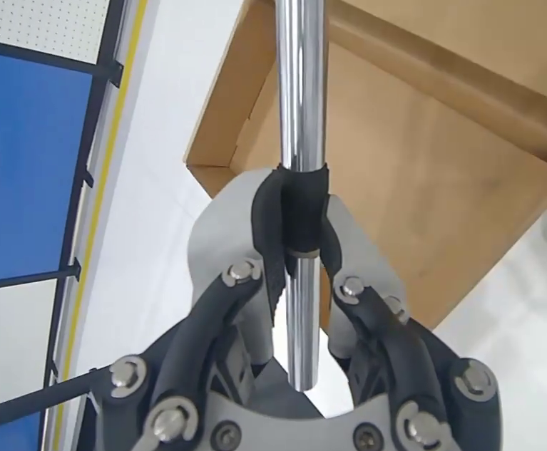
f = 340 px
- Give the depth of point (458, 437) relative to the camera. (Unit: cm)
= 6.5
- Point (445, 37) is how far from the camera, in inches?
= 6.6
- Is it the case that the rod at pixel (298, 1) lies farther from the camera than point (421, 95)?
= no
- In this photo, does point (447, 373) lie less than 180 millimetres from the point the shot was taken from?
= yes
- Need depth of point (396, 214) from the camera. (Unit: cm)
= 31.6
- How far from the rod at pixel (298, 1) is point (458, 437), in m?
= 0.113
